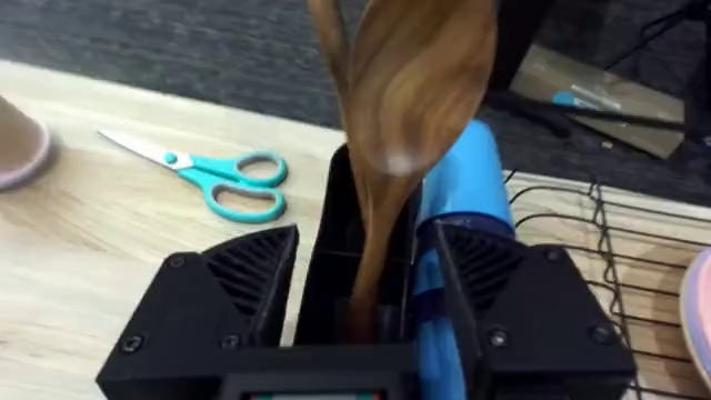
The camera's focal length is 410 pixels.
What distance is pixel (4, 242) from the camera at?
34.2 centimetres
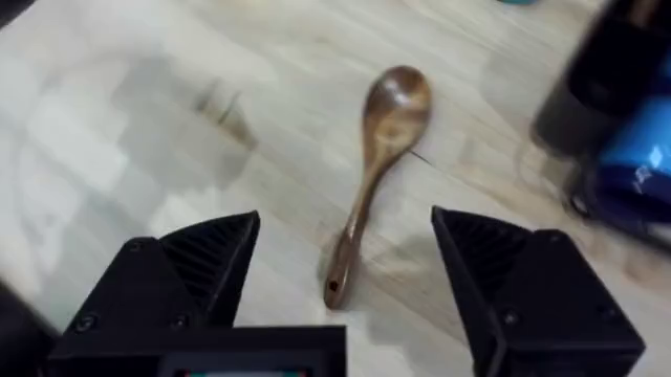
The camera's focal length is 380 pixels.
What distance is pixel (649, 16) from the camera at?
29.5 centimetres
